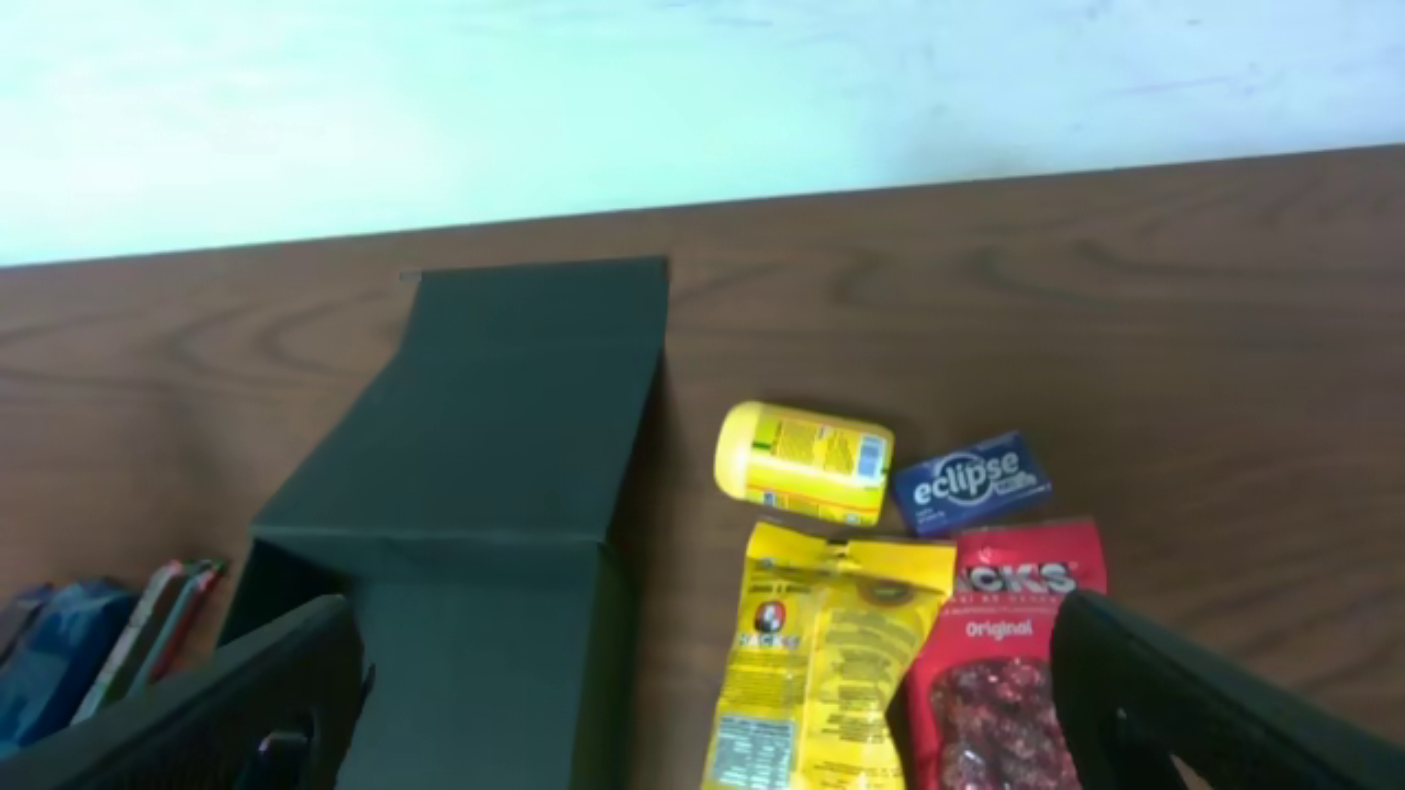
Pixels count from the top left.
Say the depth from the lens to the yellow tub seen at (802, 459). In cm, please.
About 37.7 cm
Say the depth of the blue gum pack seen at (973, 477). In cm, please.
About 39.1 cm
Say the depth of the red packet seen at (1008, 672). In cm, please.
About 33.6 cm
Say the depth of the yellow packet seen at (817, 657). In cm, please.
About 33.9 cm
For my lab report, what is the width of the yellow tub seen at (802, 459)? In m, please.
About 0.055 m
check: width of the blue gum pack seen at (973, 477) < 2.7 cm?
No
